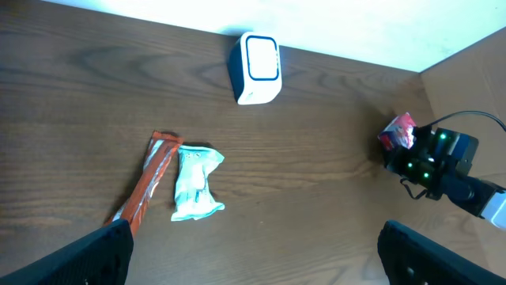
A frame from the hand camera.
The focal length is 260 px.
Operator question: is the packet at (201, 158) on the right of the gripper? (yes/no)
No
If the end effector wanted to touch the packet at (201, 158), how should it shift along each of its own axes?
Left by 88 mm; down by 135 mm; forward by 294 mm
